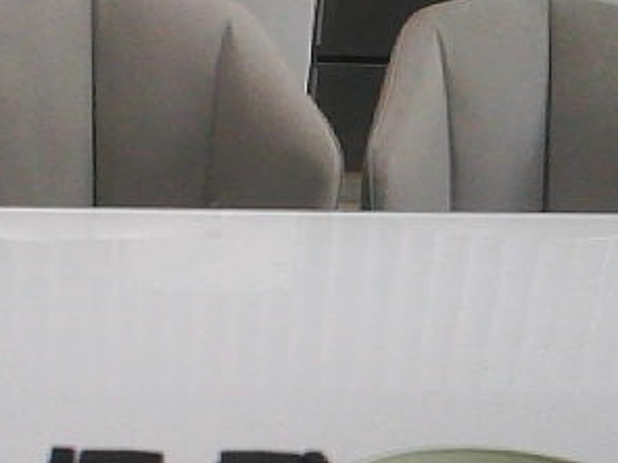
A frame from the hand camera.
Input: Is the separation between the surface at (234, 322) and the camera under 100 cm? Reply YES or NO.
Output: YES
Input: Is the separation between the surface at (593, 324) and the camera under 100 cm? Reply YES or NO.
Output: YES
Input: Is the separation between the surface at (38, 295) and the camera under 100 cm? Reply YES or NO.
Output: YES
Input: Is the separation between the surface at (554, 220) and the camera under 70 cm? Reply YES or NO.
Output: NO
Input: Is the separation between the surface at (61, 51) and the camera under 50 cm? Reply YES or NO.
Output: NO
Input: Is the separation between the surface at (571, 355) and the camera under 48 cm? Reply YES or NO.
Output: NO
